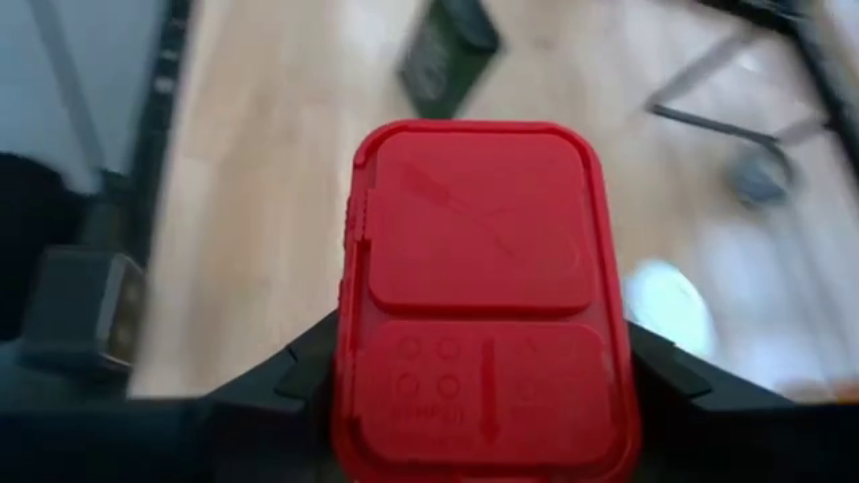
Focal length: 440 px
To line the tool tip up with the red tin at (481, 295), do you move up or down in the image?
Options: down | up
up
